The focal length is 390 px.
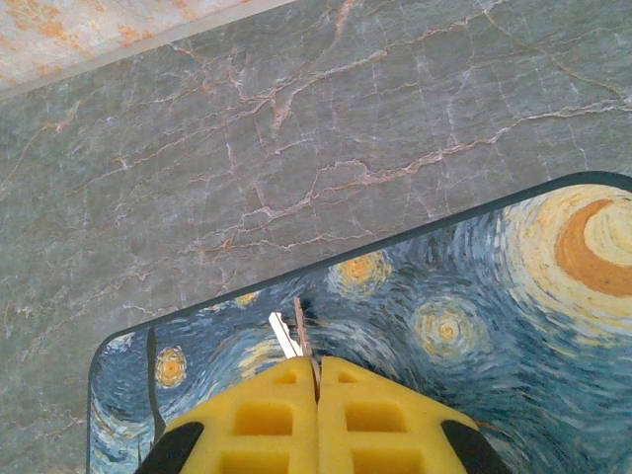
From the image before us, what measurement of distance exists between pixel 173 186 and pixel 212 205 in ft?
0.135

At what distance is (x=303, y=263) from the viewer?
196 millimetres

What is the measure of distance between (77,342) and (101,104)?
0.645ft

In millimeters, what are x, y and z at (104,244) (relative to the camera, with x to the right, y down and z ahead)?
(-154, 8, 274)

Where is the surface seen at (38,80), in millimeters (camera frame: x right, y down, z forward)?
(-291, -158, 394)

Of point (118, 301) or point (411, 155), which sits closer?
point (411, 155)

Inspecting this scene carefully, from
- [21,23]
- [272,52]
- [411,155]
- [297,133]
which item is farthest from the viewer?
[21,23]

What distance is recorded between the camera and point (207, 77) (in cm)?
27.0

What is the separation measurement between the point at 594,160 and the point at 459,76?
0.071 metres

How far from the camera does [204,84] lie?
0.885ft

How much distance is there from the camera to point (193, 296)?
224mm

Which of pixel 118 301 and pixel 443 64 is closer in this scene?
pixel 443 64

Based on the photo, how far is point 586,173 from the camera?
5.88 inches

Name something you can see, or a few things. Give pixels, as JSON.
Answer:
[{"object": "key", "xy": [300, 325]}]

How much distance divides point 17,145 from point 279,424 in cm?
43.9

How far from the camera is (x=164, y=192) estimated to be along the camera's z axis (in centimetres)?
25.9

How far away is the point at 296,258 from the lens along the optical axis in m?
0.199

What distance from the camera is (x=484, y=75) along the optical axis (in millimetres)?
179
